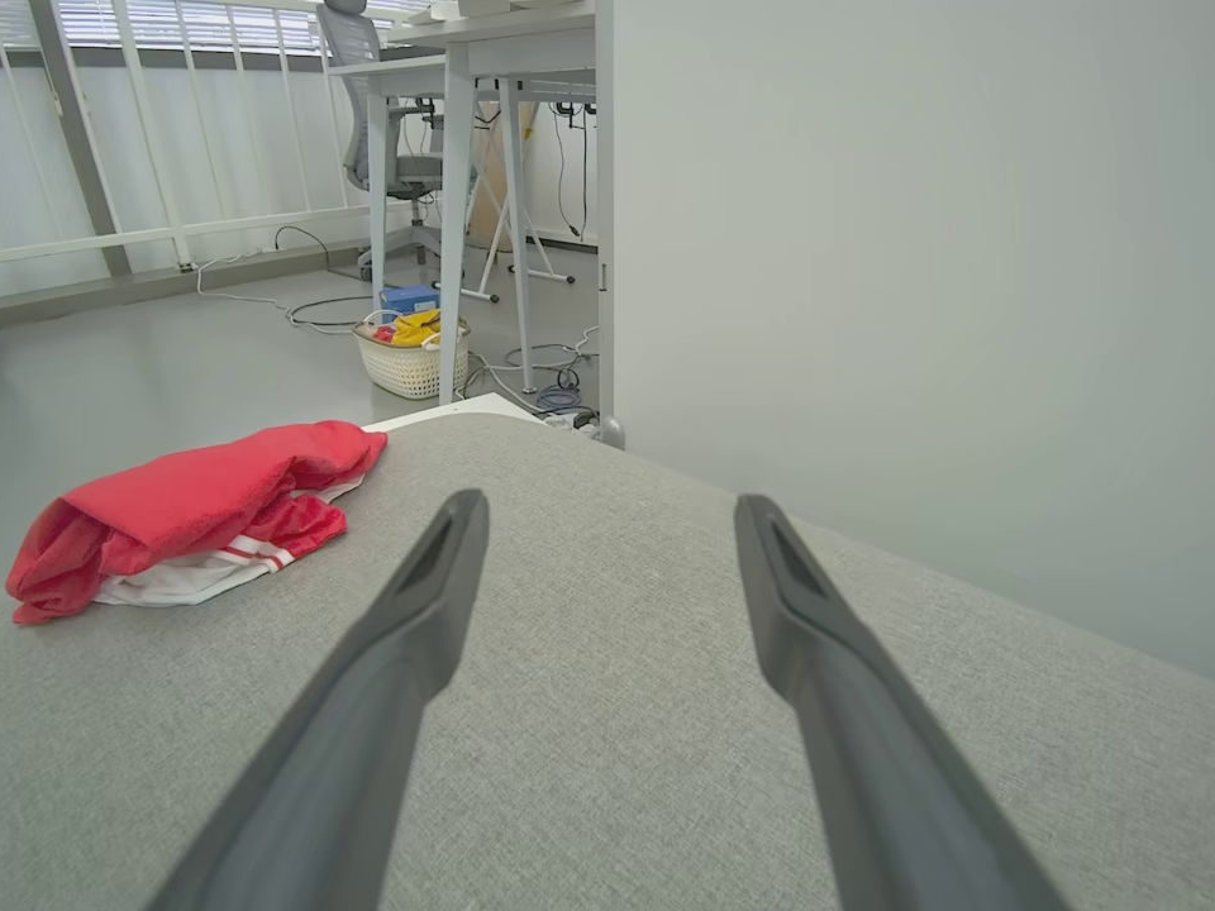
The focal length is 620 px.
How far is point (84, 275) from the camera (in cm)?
246.8
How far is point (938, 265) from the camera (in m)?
0.516
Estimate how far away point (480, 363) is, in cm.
181.9
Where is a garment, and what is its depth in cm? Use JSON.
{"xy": [200, 520], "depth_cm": 34.8}
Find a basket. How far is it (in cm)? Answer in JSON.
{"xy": [403, 368], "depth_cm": 154.5}
